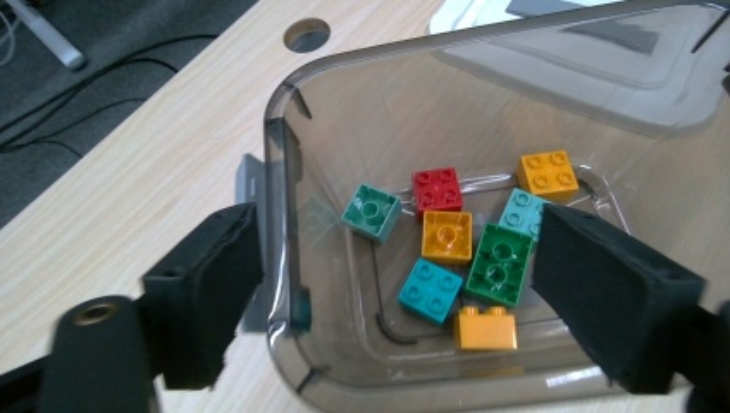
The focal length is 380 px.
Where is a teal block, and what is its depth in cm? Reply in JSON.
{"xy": [371, 212], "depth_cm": 27.2}
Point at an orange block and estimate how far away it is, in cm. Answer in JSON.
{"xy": [546, 176], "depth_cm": 26.0}
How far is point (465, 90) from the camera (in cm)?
21.5
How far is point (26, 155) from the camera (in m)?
1.19
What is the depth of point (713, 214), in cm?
26.1
